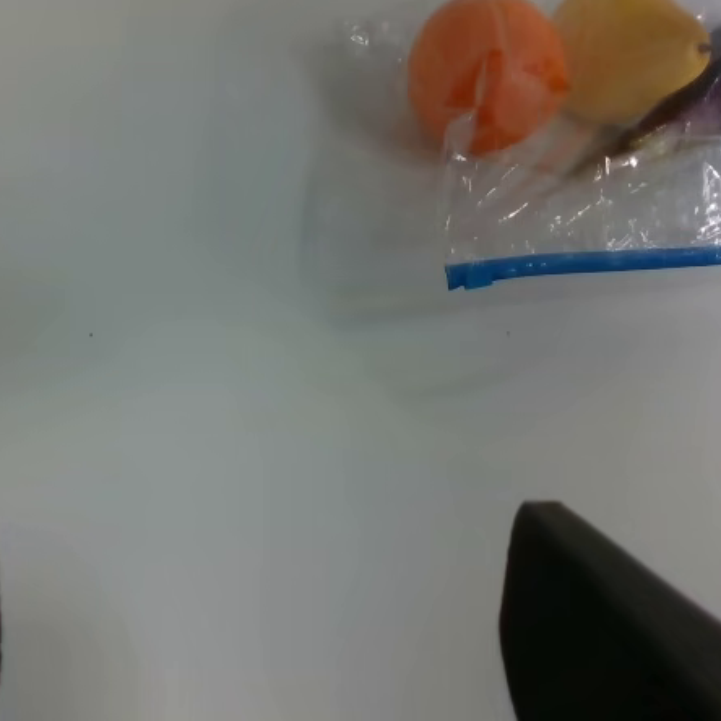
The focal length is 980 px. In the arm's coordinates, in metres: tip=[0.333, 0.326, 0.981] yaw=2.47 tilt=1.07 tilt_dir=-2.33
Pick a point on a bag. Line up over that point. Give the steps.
Bag: pixel (591, 187)
Spot straight below the gripper: below the image
Offset right in the image ≈ 0.212 m
Offset up in the image ≈ 0.312 m
Image right, in the arm's axes = (cos(yaw), sin(yaw)) = (cos(2.47), sin(2.47)) = (-0.783, 0.622)
Image up, in the arm's axes = (-sin(yaw), cos(yaw)) = (-0.622, -0.783)
Move = offset right × image right + offset up × image up = 0.212 × (-0.783, 0.622) + 0.312 × (-0.622, -0.783) = (-0.360, -0.112) m
Goal = tip + move = (0.333, 0.326) + (-0.360, -0.112) = (-0.027, 0.214) m
Length of the move = √((-0.360)² + (-0.112)²) = 0.377 m
Lined up to begin with (within 0.02 m)? 0.377 ≥ 0.02, so no
